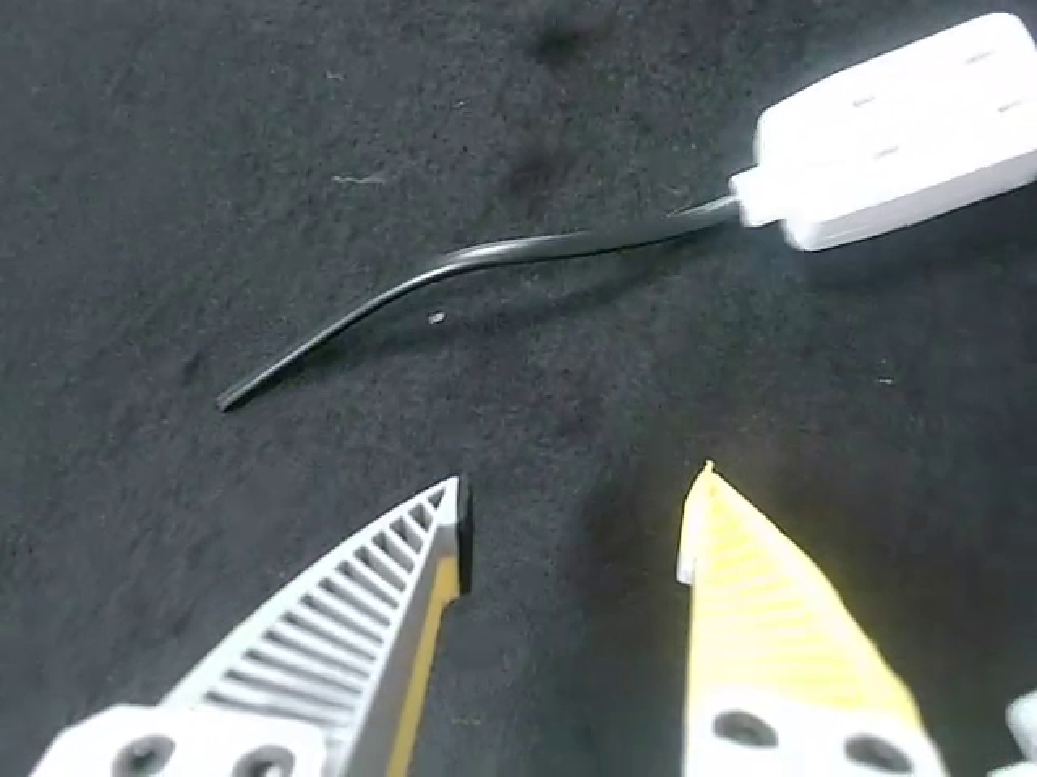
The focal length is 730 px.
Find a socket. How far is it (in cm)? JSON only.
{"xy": [908, 131], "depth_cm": 14.1}
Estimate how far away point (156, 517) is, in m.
0.182
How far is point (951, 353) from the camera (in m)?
0.149
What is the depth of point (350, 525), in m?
0.169
